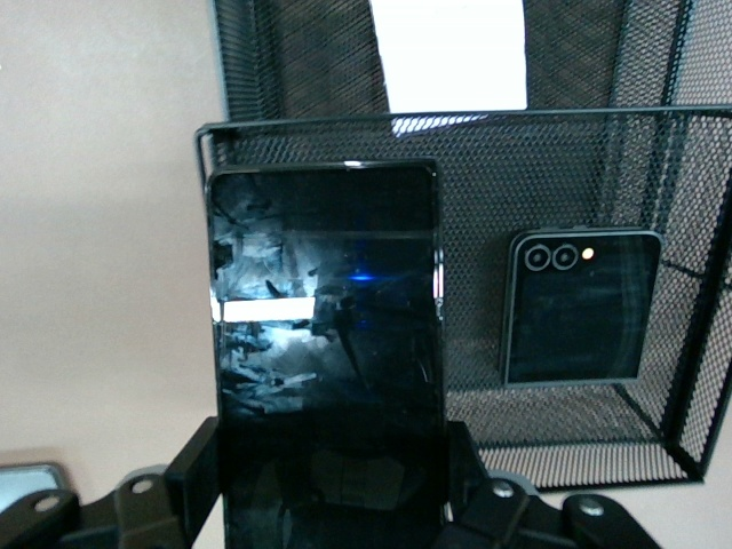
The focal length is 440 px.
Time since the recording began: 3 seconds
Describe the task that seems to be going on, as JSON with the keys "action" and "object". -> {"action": "moving with the gripper at a mesh basket", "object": "long black phone"}
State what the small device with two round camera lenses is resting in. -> It is resting in a black mesh basket.
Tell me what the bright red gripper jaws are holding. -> The gripper jaws are black, not red, and they are holding a long black phone.
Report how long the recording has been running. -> 3 seconds
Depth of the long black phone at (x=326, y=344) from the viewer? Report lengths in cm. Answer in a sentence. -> Along the camera's viewing axis, the long black phone at (x=326, y=344) is 13.6 cm out.
